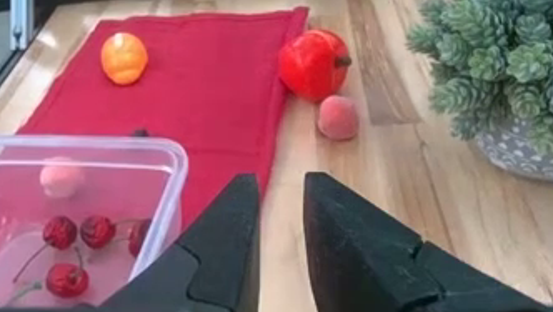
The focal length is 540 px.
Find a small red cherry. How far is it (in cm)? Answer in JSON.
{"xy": [67, 277], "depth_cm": 32.4}
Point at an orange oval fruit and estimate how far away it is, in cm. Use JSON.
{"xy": [122, 47], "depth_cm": 51.9}
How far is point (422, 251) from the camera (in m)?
0.071
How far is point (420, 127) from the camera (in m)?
0.416
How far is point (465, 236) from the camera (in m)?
0.329
